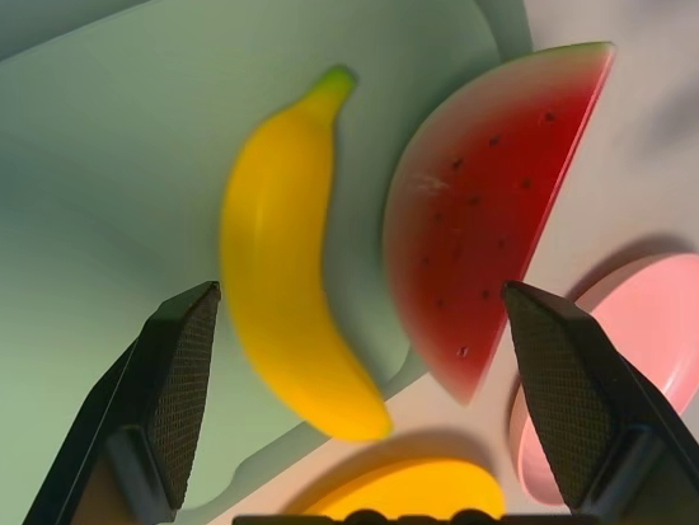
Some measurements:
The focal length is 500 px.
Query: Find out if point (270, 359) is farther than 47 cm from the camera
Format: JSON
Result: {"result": false}
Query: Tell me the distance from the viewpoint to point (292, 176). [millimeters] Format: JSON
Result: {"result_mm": 179}
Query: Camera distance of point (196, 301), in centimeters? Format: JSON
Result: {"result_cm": 11}
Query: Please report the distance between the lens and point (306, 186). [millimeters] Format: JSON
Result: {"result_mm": 183}
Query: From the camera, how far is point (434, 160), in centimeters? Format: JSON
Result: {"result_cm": 19}
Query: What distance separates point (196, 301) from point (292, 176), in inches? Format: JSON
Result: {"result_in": 3}
